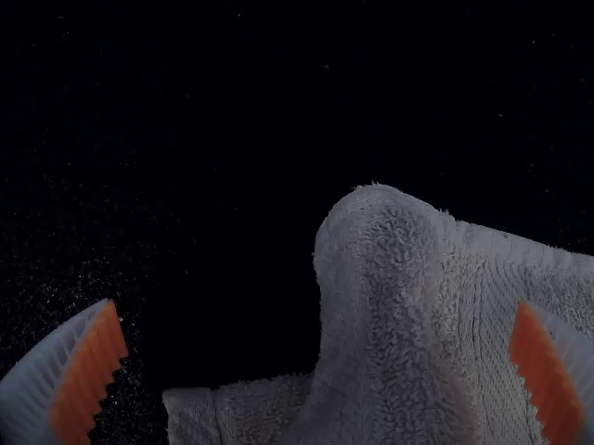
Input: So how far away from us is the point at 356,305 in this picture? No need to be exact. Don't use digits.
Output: Twelve centimetres
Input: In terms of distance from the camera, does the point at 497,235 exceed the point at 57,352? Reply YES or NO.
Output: YES
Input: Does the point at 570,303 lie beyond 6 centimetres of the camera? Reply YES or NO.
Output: YES
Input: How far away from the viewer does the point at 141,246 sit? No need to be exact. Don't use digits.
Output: Fourteen centimetres
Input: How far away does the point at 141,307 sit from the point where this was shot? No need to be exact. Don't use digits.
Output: Thirteen centimetres
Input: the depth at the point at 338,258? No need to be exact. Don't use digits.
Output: Thirteen centimetres
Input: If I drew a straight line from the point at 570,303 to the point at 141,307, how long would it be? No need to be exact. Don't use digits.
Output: Thirteen centimetres
